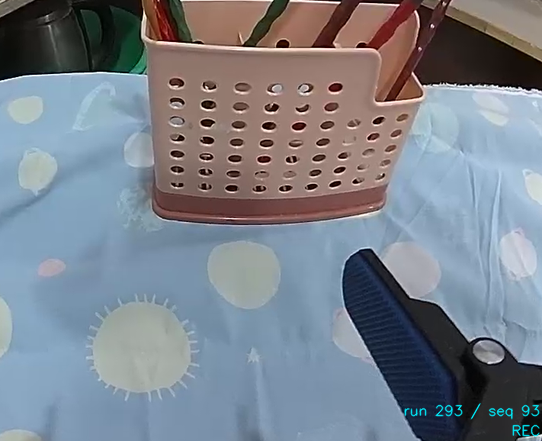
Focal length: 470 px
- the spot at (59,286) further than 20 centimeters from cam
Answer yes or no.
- yes
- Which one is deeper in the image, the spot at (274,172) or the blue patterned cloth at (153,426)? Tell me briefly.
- The spot at (274,172) is farther.
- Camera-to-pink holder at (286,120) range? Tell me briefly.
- Its depth is about 28.2 centimeters.
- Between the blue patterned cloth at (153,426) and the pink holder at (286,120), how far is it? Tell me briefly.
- Roughly 20.0 centimeters in a straight line.
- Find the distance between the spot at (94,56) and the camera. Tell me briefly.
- Somewhere near 75.2 centimeters.
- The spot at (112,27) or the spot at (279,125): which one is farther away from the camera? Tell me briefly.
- The spot at (112,27), it's more distant.
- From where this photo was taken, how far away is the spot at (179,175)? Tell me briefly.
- Estimated at 31.5 centimeters.
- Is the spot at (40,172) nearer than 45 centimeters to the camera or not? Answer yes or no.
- yes
